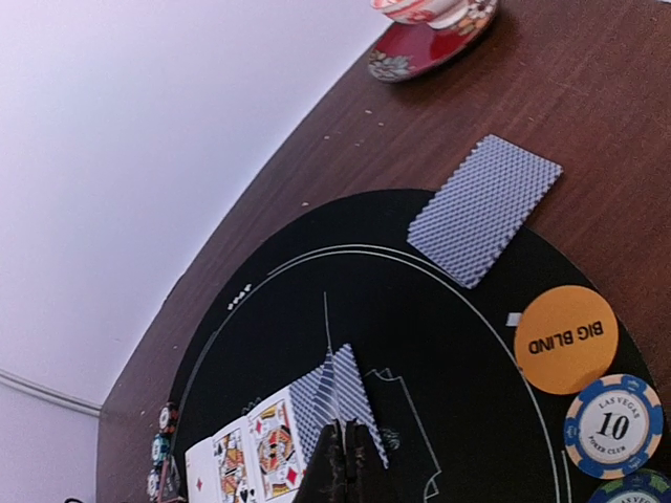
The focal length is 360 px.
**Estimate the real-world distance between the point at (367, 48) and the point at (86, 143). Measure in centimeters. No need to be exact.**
42 centimeters.

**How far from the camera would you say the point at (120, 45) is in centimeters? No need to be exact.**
34 centimeters.

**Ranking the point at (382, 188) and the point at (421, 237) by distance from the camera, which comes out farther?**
The point at (382, 188).

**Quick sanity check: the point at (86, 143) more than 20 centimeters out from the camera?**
Yes.

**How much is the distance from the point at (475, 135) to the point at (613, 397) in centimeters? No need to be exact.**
19 centimeters.

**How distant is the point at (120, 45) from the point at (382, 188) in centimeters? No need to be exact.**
38 centimeters.

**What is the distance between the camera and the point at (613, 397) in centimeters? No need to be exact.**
10 centimeters.

